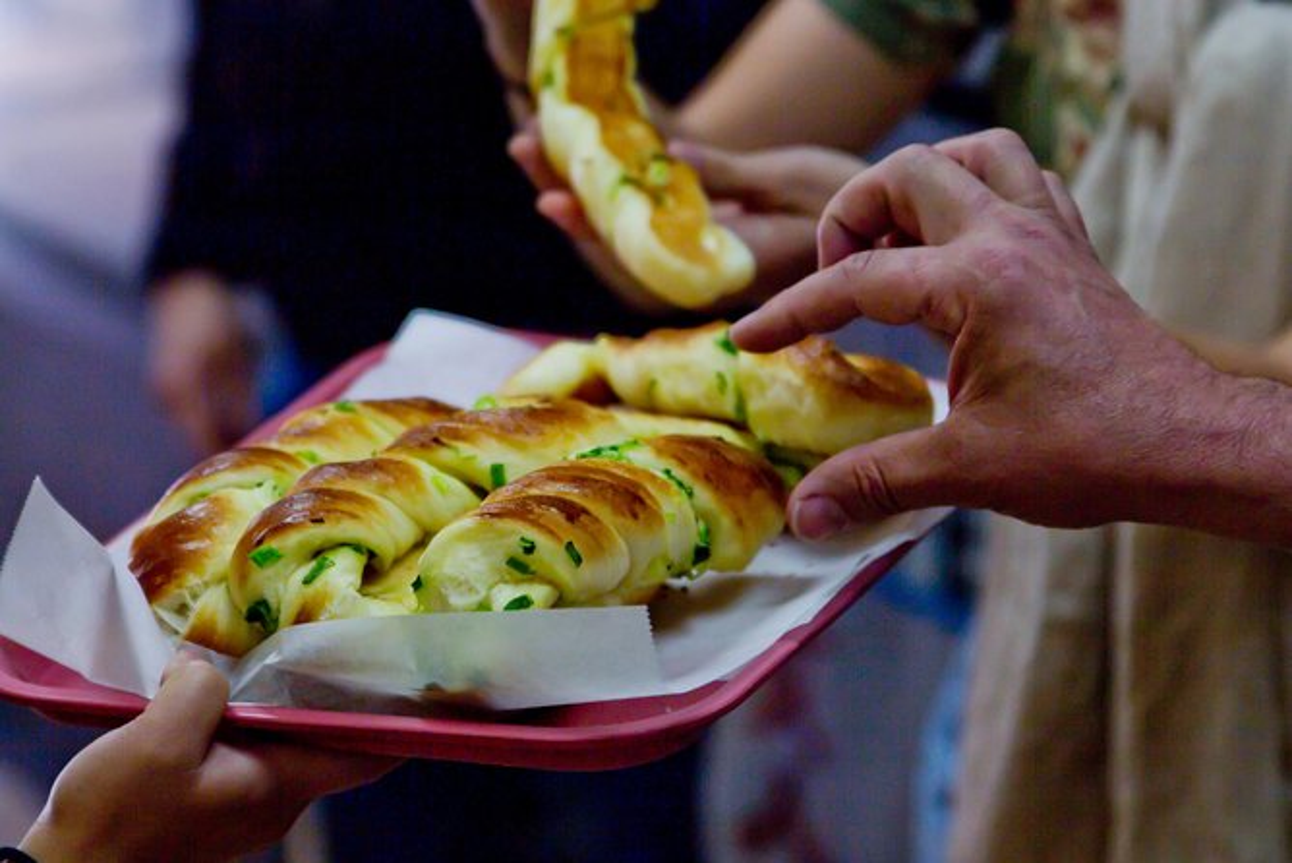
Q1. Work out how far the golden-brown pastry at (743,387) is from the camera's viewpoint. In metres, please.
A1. Approximately 0.817 m.

